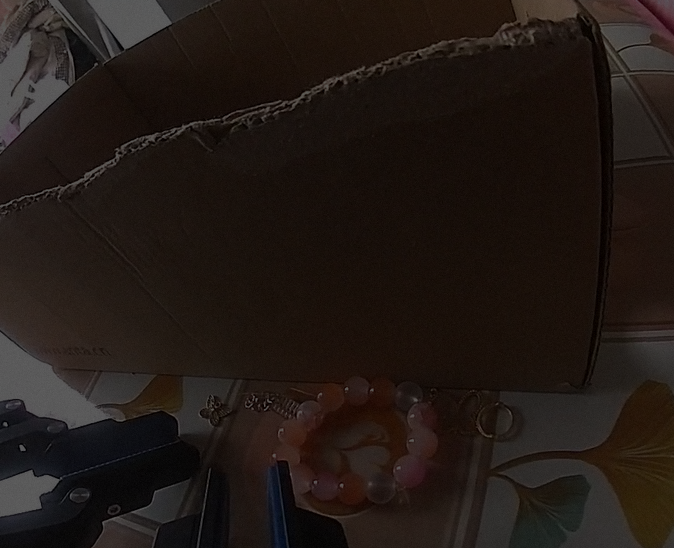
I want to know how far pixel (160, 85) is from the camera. It's 33.6 cm away.
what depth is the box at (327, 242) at The depth is 11.8 cm.
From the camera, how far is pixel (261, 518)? Roughly 14.4 cm from the viewpoint.
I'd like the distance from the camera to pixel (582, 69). 6.9 cm from the camera.
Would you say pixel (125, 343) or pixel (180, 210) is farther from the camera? Pixel (125, 343) is further away.
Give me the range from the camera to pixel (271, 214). That's 11.4 cm.
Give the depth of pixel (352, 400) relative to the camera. Maybe 16.2 cm.
